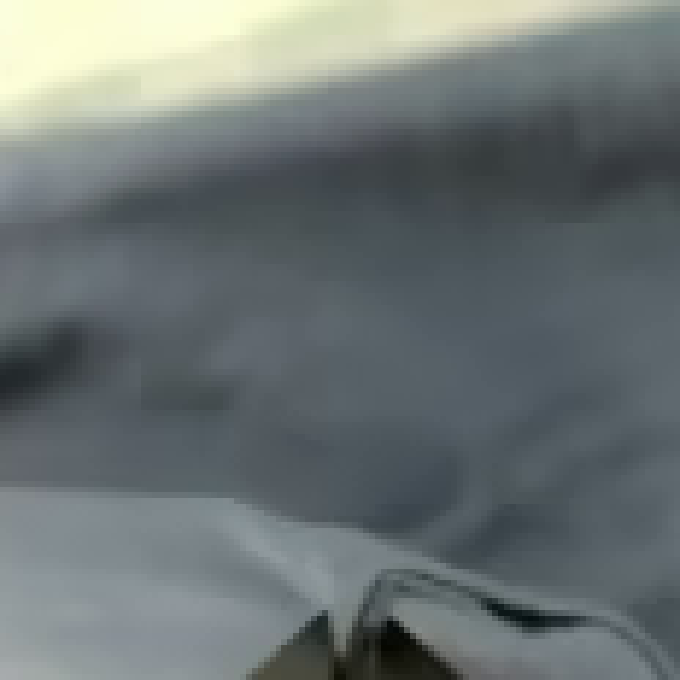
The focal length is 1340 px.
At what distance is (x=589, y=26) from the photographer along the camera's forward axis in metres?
0.241

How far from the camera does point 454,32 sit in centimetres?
26.3

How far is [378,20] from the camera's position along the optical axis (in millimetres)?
276

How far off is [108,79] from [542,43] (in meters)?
0.127

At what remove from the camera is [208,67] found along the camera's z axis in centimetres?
30.9

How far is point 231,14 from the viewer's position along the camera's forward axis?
0.992ft

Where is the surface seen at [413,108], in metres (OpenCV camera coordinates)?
(0.014, -0.045, 0.263)

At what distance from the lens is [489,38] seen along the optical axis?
0.846ft

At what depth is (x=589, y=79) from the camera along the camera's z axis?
0.239 m

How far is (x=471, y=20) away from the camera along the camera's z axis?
0.261 meters

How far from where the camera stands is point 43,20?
34.5cm

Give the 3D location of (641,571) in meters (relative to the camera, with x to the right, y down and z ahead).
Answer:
(0.056, 0.043, 0.247)

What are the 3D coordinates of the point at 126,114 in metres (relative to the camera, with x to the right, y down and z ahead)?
(-0.052, -0.055, 0.329)
